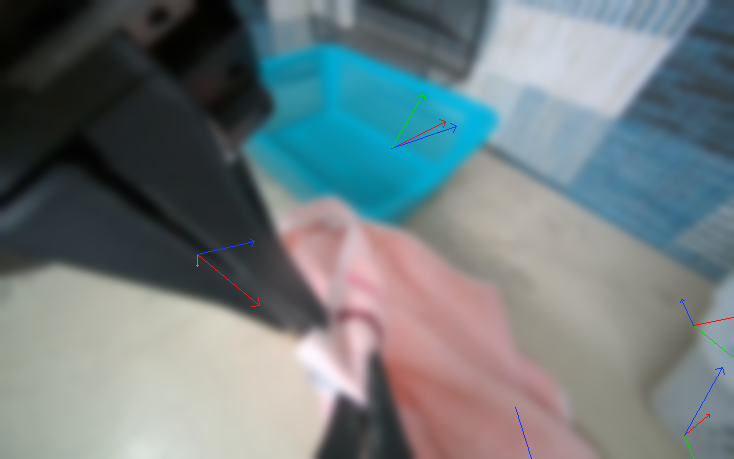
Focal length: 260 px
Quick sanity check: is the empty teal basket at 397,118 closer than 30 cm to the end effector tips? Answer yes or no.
no

